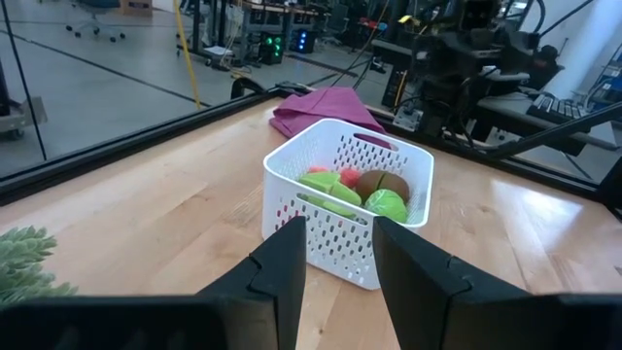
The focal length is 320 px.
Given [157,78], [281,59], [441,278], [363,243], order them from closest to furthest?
[441,278] → [363,243] → [157,78] → [281,59]

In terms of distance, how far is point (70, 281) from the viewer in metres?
0.223

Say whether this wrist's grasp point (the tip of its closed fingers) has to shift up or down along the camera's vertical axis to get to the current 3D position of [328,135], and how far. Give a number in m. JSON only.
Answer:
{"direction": "up", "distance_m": 0.074}

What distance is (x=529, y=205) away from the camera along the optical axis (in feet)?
1.683

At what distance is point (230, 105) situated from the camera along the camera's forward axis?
1.881 ft

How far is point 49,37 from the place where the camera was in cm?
312.4

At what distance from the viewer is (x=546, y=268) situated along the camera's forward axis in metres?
0.365

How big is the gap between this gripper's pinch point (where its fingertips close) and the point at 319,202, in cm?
14.0

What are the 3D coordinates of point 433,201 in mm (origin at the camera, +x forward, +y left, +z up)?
(452, -173, -34)

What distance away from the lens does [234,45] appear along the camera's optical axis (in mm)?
3630

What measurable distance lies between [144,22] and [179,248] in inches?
214.38

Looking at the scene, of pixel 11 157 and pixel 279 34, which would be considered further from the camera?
pixel 279 34

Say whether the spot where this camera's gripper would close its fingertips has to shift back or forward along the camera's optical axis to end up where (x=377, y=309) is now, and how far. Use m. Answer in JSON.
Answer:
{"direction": "forward", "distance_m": 0.152}

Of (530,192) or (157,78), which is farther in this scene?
(157,78)

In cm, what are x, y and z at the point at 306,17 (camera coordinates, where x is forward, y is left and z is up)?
(415.3, 9.3, 213.6)

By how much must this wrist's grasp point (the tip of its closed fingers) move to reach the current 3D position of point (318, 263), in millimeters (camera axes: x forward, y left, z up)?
(171, 6, -57)

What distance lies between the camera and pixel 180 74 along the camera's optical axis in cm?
302.5

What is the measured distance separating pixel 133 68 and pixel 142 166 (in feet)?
10.052

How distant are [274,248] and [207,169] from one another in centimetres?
33.9

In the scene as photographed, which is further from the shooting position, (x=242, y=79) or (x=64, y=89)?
(x=64, y=89)

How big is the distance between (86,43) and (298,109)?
3.767 m

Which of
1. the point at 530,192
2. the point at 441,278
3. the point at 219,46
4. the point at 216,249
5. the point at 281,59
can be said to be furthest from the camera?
the point at 281,59

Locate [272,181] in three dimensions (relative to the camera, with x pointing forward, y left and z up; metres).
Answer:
(0.257, 0.033, -0.003)

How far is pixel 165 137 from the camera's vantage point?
438 mm

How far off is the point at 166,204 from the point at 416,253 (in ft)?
0.983

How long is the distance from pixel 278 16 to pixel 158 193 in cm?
407.4

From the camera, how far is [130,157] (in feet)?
1.248
